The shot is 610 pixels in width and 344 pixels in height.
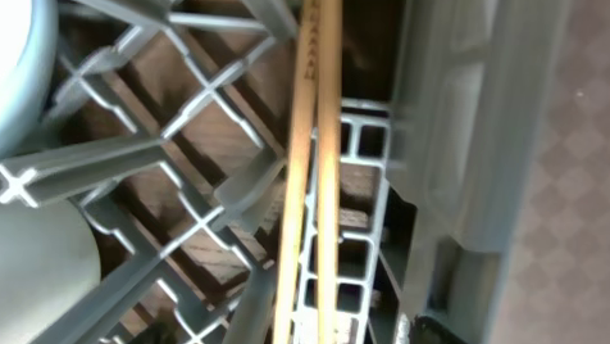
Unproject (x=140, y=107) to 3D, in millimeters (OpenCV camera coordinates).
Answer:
(-71, -28, 178)

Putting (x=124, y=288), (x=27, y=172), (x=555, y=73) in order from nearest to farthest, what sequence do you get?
1. (x=27, y=172)
2. (x=124, y=288)
3. (x=555, y=73)

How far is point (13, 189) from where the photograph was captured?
94mm

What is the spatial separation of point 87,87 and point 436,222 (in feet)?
0.449

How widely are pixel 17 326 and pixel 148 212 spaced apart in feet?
0.228

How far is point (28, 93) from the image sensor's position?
0.121 metres

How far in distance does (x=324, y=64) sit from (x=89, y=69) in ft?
0.312

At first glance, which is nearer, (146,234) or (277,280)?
(277,280)

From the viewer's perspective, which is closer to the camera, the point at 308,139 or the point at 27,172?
the point at 27,172

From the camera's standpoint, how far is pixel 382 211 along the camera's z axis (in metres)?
0.170

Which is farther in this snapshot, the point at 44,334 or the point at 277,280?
the point at 277,280

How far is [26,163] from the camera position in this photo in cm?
9.8

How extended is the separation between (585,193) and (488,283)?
12.1cm

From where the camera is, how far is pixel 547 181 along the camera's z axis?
0.588 feet

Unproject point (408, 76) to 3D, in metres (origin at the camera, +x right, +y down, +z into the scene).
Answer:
(0.036, -0.033, 0.150)

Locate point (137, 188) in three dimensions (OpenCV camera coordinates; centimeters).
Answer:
(-7.6, 0.7, 18.5)

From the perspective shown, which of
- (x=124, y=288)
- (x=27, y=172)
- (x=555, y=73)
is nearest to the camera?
(x=27, y=172)

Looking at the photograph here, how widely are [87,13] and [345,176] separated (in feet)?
0.413

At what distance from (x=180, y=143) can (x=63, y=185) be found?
0.253ft

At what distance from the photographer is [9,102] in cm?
11.5

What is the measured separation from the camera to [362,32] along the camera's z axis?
168 millimetres

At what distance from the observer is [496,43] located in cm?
8.3

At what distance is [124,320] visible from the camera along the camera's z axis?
199 millimetres
